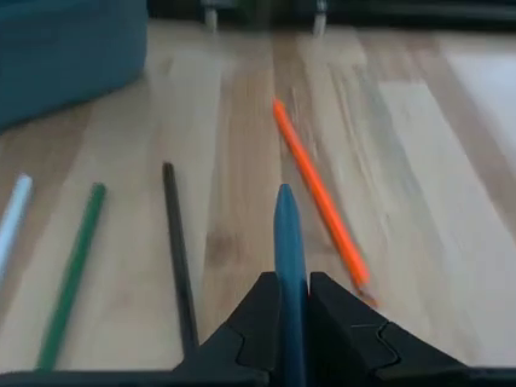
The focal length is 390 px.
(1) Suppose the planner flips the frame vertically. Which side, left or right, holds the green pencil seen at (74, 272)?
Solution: Left
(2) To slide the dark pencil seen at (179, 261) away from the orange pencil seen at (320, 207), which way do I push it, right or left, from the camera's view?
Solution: Left
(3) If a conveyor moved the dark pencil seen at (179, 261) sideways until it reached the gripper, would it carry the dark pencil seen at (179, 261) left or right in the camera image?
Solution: Right
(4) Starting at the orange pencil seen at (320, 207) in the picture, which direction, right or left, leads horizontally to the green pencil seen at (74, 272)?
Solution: Left
